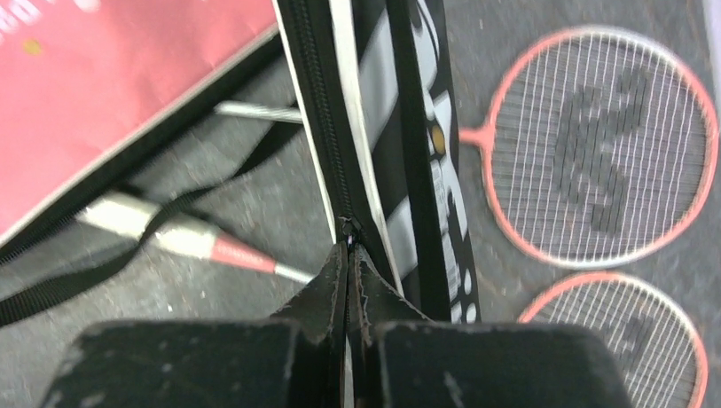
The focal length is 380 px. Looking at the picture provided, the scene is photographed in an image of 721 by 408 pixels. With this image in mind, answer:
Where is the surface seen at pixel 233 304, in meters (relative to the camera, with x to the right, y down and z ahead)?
(-0.093, 0.074, 0.277)

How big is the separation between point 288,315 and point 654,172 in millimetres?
395

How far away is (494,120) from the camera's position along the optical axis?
0.302 meters

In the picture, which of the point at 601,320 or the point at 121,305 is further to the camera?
the point at 601,320

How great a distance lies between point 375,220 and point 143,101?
16.9 cm

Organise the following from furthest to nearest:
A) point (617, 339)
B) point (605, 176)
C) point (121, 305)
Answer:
point (617, 339) > point (605, 176) > point (121, 305)

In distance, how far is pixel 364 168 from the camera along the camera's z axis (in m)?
0.137

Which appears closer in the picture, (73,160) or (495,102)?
(73,160)

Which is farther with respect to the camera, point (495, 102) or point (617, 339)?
point (617, 339)

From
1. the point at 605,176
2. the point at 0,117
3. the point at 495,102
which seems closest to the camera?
the point at 0,117

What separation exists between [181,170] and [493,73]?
0.809 ft

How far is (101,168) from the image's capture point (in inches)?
8.58

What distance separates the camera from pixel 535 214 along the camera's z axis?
1.068ft

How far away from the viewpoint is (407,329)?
3.4cm

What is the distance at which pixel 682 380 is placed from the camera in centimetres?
39.2

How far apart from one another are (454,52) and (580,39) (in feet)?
0.355

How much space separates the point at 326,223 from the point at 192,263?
0.100 m

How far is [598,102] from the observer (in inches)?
12.89

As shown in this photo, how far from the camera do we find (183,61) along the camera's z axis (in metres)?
0.229

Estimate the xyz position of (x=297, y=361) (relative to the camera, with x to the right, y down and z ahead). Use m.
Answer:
(-0.006, 0.015, 0.037)

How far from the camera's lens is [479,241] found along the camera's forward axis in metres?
0.319

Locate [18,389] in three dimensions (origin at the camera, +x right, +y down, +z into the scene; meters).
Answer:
(-0.228, 0.124, 0.248)

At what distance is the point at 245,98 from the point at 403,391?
0.262 metres
